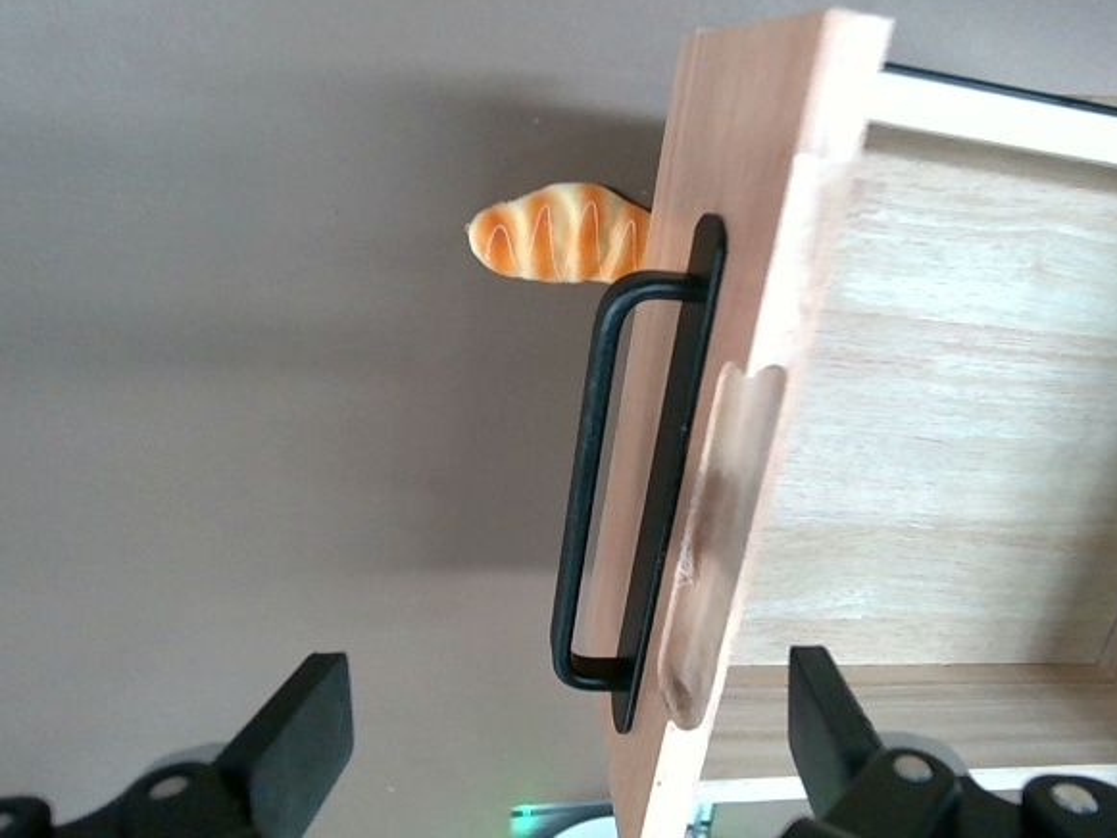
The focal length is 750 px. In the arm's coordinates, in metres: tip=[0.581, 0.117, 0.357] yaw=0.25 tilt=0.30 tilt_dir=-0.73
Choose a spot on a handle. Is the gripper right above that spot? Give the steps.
Handle: pixel (585, 469)
Going straight down, the gripper lands at: (507, 264)
Error right in the picture ≈ 0.017 m
Error up in the picture ≈ -0.016 m
Picture right, in the arm's axes = (cos(yaw), sin(yaw)) = (cos(0.25), sin(0.25)) = (0.969, 0.247)
Picture up, in the arm's axes = (-sin(yaw), cos(yaw)) = (-0.247, 0.969)
Move = error right · picture right + error up · picture up = 0.017 · (0.969, 0.247) + (-0.016) · (-0.247, 0.969) = (0.020, -0.011) m
New position = tip + move = (0.581, 0.117) + (0.020, -0.011) = (0.601, 0.106) m
Distance to move = √(0.020² + (-0.011)²) = 0.023 m
Lined up (within 0.02 m)? 0.023 ≥ 0.02, so no
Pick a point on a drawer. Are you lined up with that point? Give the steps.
Drawer: pixel (962, 435)
Going straight down, the gripper lands at: (507, 264)
Error right in the picture ≈ 0.201 m
Error up in the picture ≈ -0.047 m
Picture right, in the arm's axes = (cos(yaw), sin(yaw)) = (cos(0.25), sin(0.25)) = (0.969, 0.247)
Picture up, in the arm's axes = (-sin(yaw), cos(yaw)) = (-0.247, 0.969)
Move = error right · picture right + error up · picture up = 0.201 · (0.969, 0.247) + (-0.047) · (-0.247, 0.969) = (0.206, 0.004) m
New position = tip + move = (0.581, 0.117) + (0.206, 0.004) = (0.787, 0.121) m
Distance to move = √(0.206² + 0.004²) = 0.206 m
Lined up (within 0.02 m)? 0.206 ≥ 0.02, so no
